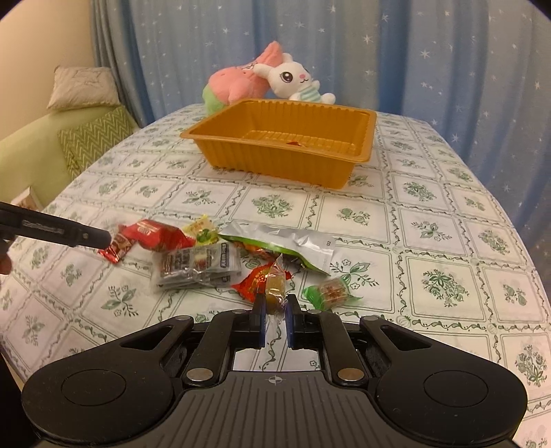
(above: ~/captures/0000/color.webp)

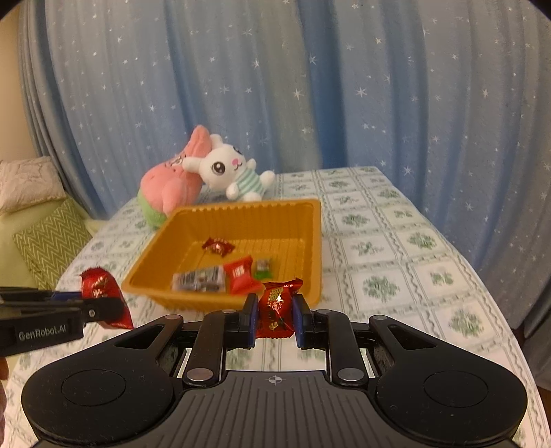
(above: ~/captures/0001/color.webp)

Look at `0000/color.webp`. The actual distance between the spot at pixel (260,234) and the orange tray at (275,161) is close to 134mm.
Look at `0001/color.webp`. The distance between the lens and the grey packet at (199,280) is 362mm.
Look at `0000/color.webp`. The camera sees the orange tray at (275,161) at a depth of 330mm.
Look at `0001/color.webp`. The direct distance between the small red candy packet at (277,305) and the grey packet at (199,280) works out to 261mm.
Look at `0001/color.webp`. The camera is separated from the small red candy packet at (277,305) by 127mm.
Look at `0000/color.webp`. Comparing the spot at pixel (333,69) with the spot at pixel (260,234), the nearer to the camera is the spot at pixel (260,234).
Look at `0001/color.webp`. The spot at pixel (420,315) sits 280mm from the camera.
